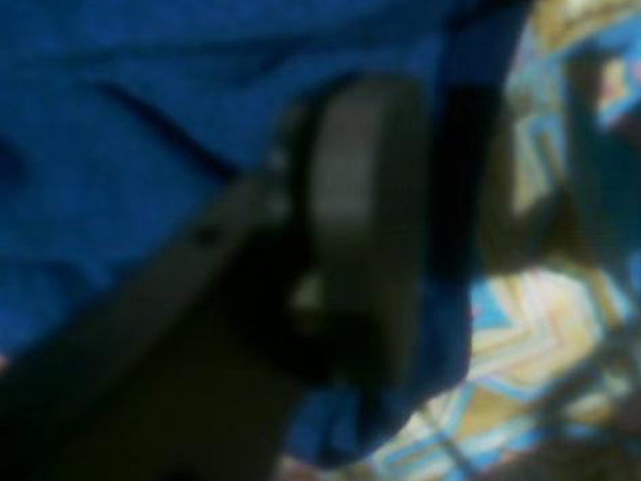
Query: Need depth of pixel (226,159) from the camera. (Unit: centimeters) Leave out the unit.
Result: 17.2
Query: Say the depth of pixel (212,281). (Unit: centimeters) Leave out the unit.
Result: 8.1
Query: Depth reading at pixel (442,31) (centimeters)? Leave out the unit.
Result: 15.4
